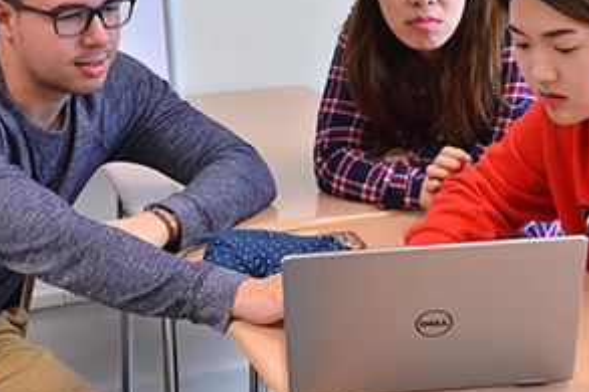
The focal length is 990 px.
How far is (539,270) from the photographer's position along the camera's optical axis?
2.98 ft

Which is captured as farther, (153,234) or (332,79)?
(332,79)

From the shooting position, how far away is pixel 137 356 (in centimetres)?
240

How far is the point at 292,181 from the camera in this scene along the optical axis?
1.80m

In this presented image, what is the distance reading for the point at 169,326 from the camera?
1.71m

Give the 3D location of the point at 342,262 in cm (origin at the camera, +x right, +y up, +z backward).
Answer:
(4, -6, -89)

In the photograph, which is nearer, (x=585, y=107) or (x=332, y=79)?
(x=585, y=107)

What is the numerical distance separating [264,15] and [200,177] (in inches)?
33.0

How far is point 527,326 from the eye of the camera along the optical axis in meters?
0.93

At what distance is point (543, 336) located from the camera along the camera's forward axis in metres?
0.94

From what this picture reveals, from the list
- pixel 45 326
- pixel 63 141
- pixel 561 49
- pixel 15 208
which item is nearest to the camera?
pixel 561 49

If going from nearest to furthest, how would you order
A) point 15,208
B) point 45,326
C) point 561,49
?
point 561,49 → point 15,208 → point 45,326

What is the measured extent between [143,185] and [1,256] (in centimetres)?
51

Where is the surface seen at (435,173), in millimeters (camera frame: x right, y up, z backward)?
(223, 35, -1559)

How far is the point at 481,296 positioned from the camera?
0.91 meters

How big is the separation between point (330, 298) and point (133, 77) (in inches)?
37.8

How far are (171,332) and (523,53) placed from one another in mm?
828

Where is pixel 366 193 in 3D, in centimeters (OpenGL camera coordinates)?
(12, 0, -160)

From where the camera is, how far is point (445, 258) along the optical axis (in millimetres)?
895

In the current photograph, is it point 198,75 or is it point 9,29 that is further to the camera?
point 198,75

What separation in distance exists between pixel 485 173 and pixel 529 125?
10cm

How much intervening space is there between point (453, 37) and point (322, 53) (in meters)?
0.74

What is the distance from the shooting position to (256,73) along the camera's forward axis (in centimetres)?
239
